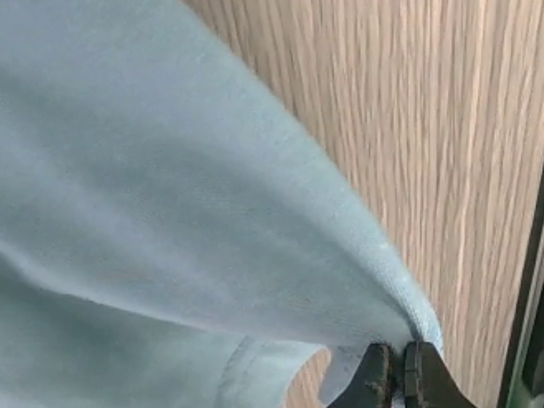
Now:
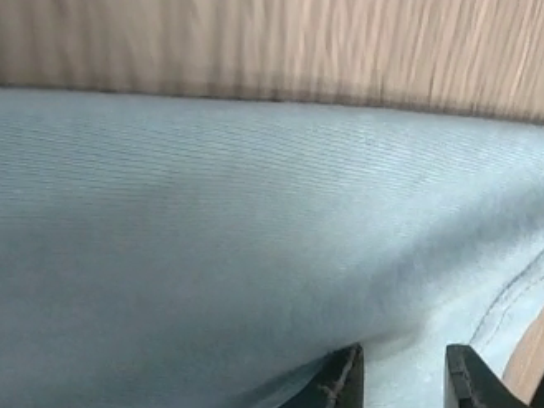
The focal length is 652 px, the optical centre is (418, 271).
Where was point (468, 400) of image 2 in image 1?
on the gripper
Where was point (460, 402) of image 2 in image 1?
on the gripper
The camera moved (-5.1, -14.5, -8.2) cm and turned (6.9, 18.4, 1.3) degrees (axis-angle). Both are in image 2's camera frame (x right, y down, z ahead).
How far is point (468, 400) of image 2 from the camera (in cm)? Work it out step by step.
Match in image 1: it moves with the camera, so can't triangulate
Depth ≈ 10.6 cm
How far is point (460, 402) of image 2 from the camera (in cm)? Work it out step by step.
Match in image 1: it moves with the camera, so can't triangulate
Depth ≈ 10.6 cm
